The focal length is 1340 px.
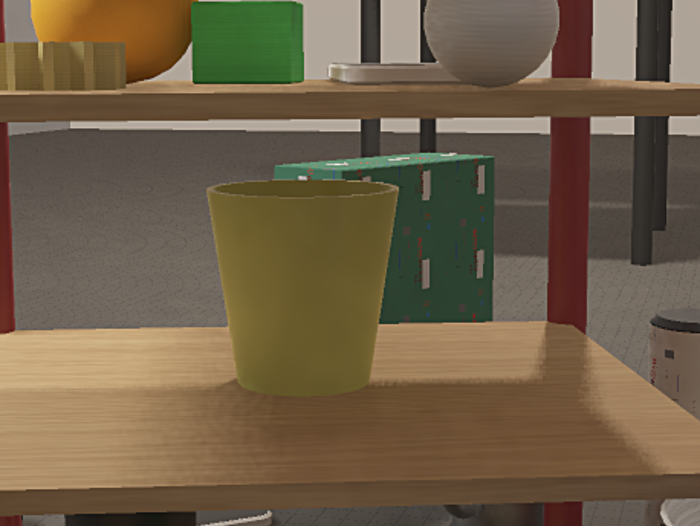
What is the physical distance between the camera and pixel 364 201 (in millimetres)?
550

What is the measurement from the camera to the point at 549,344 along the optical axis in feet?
2.192

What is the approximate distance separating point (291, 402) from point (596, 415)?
0.123m

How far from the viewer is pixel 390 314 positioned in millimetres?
891

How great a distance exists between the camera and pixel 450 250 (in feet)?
3.054

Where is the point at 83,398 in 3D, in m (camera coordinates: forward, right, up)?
(0.561, -0.112, -0.057)

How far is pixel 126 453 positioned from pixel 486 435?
0.442ft

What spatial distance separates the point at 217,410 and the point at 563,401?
5.60 inches

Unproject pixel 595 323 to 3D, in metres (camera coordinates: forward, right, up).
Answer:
(1.434, 0.259, -0.064)

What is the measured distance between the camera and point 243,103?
430mm

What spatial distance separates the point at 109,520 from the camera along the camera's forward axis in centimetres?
62.1

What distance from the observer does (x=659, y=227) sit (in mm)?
2188

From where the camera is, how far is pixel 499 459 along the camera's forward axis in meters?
0.478

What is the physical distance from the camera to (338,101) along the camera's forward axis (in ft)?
1.420

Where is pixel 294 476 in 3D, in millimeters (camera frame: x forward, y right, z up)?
(458, -19, -72)

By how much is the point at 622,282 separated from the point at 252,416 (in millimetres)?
1223
